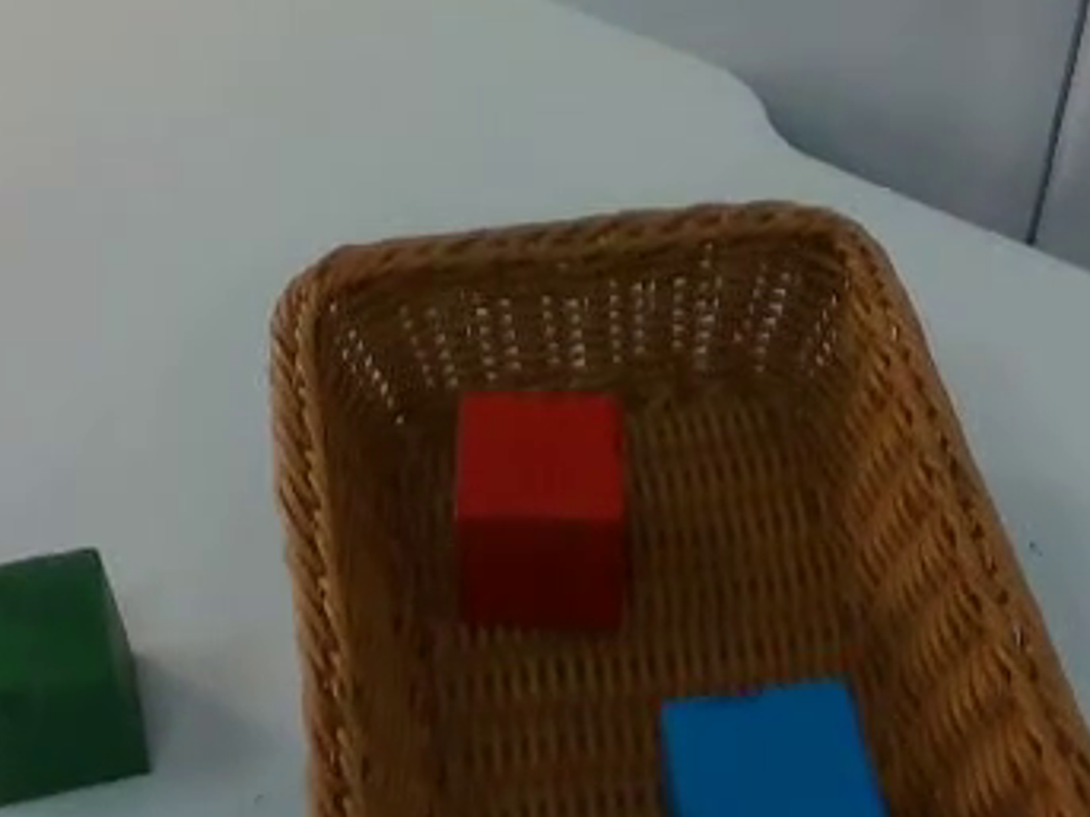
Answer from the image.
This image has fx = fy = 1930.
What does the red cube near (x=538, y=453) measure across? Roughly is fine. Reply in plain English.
In reality, the red cube near (x=538, y=453) is 5 centimetres wide.
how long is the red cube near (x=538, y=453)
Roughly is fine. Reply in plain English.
The actual length of the red cube near (x=538, y=453) is close to 7 centimetres.
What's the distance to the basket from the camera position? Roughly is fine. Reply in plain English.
The range from the camera to the basket is 61 centimetres.
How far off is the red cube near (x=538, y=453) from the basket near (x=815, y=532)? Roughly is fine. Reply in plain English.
Between the basket near (x=815, y=532) and the red cube near (x=538, y=453), the distance is 10 centimetres.
